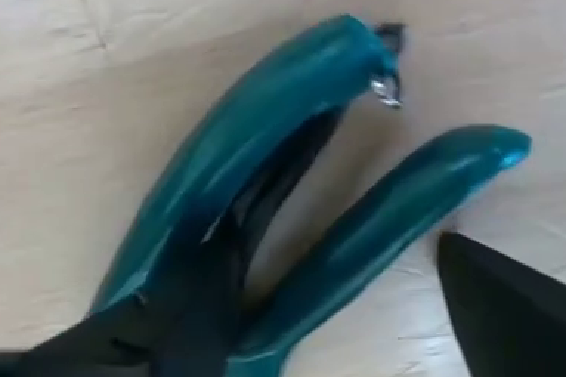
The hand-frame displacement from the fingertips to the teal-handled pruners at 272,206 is 0.6 in left, 0.6 in up and 0.3 in back.
